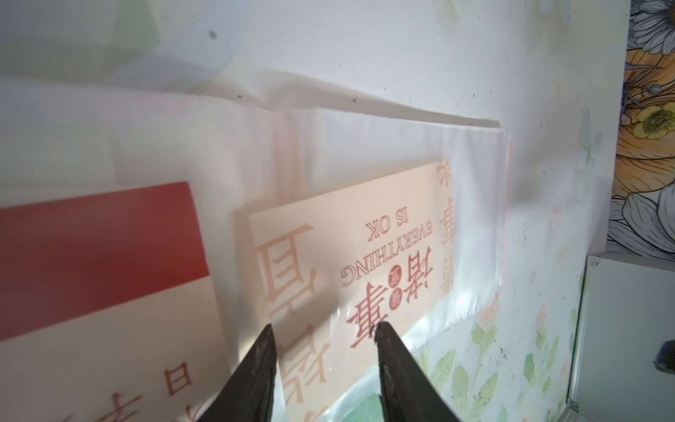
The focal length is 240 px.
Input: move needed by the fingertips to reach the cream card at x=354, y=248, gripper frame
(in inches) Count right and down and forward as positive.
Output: [0.5, -0.7, 1.3]
